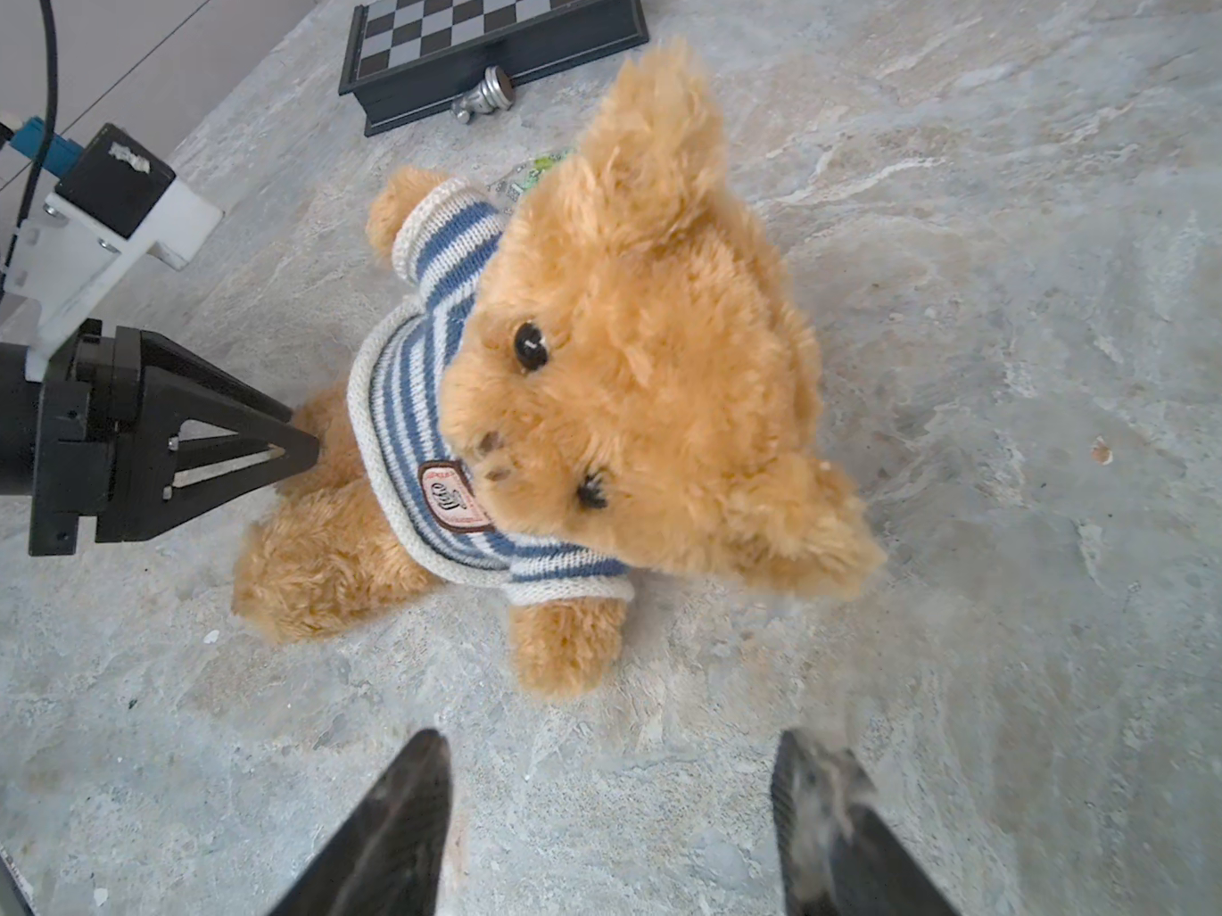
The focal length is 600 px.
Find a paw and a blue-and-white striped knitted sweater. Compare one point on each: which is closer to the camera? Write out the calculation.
Paw: at (568, 639), depth ≈ 23.3 cm
Blue-and-white striped knitted sweater: at (449, 237), depth ≈ 21.0 cm
Compare the depths: 21.0 < 23.3
Closer to the camera: blue-and-white striped knitted sweater
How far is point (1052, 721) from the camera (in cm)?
22.2
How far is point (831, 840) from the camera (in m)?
0.079
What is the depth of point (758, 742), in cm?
24.3
